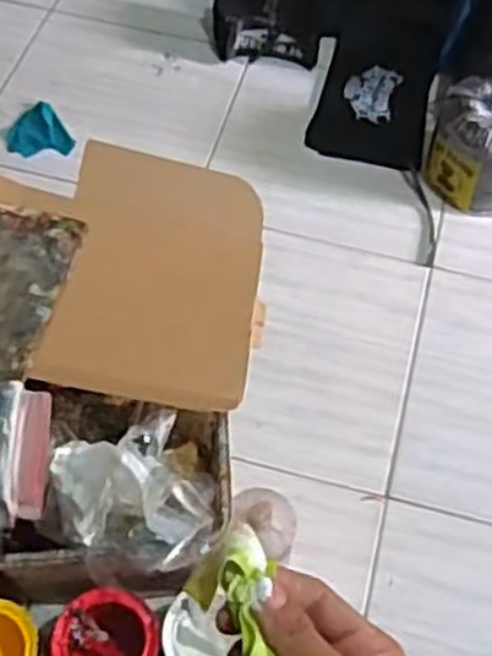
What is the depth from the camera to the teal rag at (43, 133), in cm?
153.1
